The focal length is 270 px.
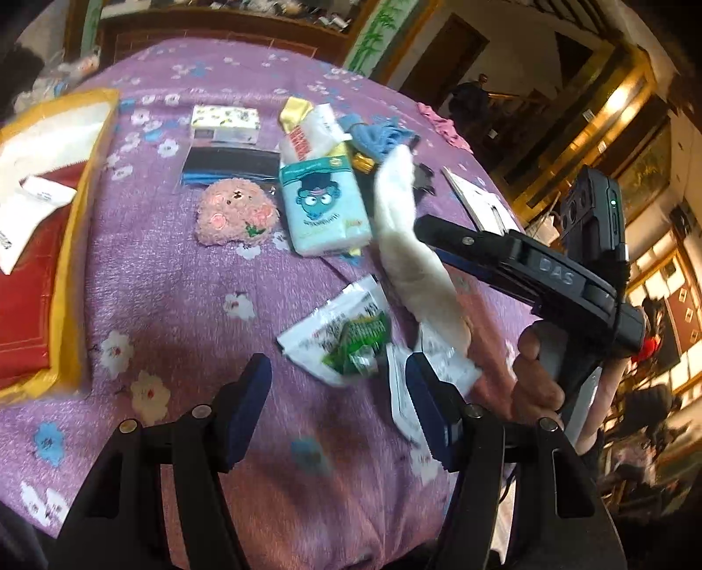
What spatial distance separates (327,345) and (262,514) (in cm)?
10.7

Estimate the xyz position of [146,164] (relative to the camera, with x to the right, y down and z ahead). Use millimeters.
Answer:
(-169, -109, 176)

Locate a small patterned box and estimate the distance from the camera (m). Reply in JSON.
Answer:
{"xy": [226, 122], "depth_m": 0.211}

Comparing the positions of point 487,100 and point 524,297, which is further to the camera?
point 487,100

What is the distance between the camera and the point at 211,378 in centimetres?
12.8

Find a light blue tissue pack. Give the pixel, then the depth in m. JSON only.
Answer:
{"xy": [323, 205], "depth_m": 0.188}

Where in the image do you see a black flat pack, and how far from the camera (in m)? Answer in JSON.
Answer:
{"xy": [228, 164], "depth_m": 0.189}

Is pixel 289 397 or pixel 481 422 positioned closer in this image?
pixel 481 422

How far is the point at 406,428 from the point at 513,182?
8.082 ft

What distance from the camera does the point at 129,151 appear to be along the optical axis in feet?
0.568

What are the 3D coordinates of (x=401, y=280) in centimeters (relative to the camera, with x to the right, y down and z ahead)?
(4.7, -0.5, 19.9)

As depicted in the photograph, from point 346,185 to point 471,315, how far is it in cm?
16.4

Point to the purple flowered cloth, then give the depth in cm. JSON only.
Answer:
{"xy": [184, 297], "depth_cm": 14.3}

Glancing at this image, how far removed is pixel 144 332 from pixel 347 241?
0.142 meters

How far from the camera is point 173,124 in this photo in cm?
21.2

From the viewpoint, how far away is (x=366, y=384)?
16.2 cm

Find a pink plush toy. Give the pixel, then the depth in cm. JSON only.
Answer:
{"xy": [233, 212], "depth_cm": 16.2}

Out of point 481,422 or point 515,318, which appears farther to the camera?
point 515,318

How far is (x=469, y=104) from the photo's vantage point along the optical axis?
229.0cm

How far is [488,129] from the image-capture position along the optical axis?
2.552m

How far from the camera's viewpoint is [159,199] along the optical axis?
16.7cm

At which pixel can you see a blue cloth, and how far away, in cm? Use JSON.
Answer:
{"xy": [382, 135], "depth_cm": 20.6}

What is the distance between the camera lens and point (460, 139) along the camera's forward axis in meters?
0.601
